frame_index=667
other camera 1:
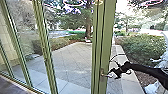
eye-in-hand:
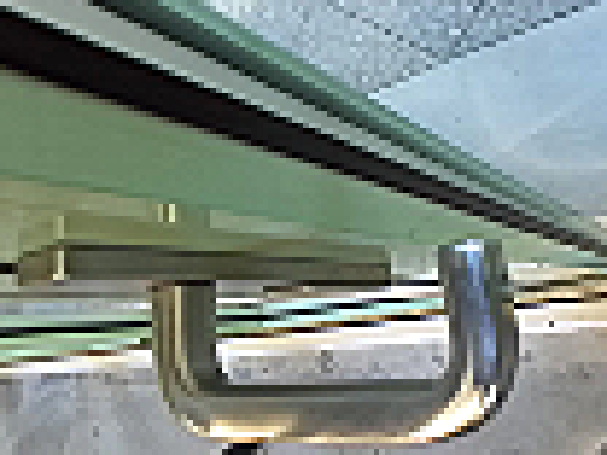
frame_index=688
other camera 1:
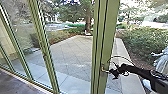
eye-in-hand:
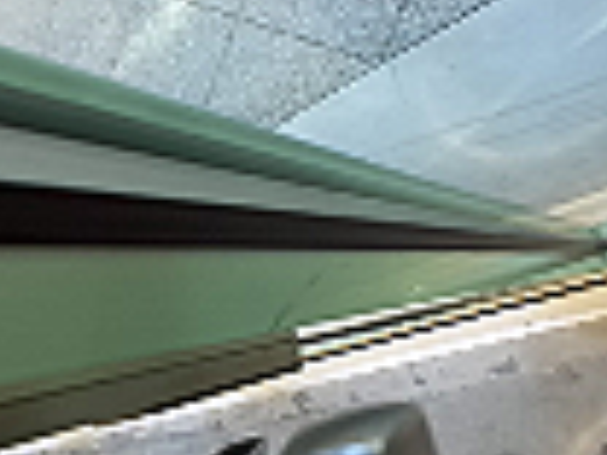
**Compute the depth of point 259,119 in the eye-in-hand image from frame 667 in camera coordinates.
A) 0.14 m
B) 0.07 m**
A) 0.14 m

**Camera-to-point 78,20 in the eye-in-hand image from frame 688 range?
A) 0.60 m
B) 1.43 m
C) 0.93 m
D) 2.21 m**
B) 1.43 m

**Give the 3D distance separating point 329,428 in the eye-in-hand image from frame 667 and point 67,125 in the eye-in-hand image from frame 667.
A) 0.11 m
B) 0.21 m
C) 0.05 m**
A) 0.11 m

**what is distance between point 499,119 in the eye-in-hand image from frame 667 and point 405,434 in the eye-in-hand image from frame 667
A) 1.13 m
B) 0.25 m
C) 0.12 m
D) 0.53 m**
A) 1.13 m

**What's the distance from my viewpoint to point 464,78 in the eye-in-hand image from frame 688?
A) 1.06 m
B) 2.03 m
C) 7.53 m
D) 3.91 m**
A) 1.06 m

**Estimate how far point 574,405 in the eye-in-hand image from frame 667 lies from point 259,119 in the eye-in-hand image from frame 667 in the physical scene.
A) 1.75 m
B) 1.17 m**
B) 1.17 m

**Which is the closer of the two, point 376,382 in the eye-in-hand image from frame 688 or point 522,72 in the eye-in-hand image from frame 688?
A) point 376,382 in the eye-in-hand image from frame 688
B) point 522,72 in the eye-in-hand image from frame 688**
B) point 522,72 in the eye-in-hand image from frame 688

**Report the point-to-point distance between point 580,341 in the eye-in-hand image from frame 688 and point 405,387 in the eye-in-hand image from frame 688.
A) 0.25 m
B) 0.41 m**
B) 0.41 m

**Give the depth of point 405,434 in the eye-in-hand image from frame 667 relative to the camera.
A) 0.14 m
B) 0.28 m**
A) 0.14 m

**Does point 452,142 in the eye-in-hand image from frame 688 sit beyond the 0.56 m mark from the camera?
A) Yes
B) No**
A) Yes

